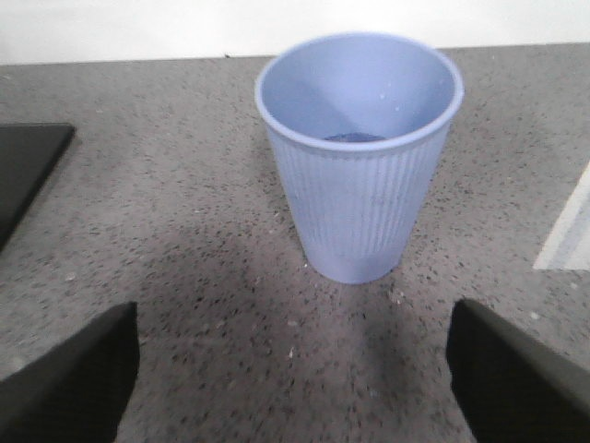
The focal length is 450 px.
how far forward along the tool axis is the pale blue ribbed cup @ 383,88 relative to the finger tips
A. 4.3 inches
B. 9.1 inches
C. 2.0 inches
A. 4.3 inches

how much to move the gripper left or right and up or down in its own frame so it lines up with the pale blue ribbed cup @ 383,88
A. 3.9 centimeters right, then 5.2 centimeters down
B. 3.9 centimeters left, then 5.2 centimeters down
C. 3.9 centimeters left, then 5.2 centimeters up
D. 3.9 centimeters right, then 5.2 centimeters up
D. 3.9 centimeters right, then 5.2 centimeters up

